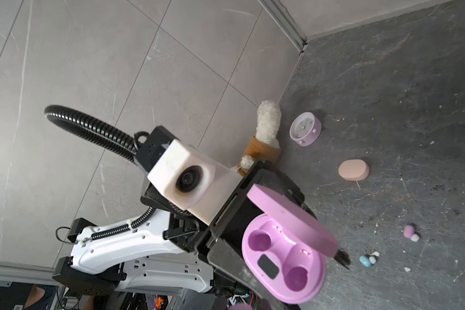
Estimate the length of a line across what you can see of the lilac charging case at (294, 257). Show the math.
True span ~ 5.7 cm
Edge pixels: (249, 224), (324, 279)
Apparent span = sqrt((324 - 249)**2 + (279 - 224)**2) = 93 px
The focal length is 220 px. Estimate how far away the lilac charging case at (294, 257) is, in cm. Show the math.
Distance = focal length * true span / apparent span = 220 * 5.7 / 93 = 13.5 cm
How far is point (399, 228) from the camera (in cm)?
40.4
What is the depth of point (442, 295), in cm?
33.4
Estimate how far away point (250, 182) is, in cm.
19.1
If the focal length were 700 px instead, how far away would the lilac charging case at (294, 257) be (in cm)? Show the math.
Distance = focal length * true span / apparent span = 700 * 5.7 / 93 = 42.9 cm
